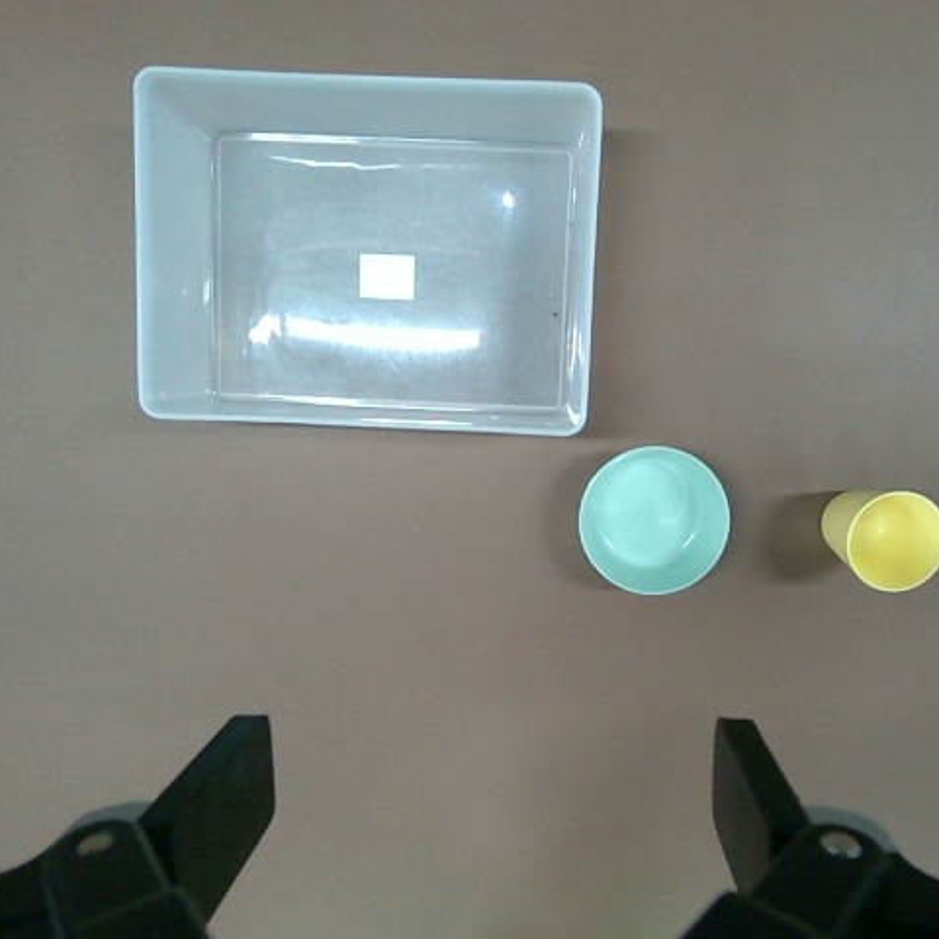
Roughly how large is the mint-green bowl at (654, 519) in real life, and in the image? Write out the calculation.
Actual span ≈ 12.3 cm
Edge pixels: (580, 520), (728, 520)
Span in pixels = 728 − 580 = 148 px
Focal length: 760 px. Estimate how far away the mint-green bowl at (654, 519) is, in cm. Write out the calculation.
Distance from the camera = focal length × actual span ÷ span in pixels = 760 × 12.3 ÷ 148 = 63.2 cm
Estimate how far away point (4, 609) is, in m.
0.661
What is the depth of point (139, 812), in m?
0.117
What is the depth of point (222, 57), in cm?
60.5
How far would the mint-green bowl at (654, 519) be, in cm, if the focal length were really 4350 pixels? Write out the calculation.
Distance from the camera = focal length × actual span ÷ span in pixels = 4350 × 12.3 ÷ 148 = 361.5 cm
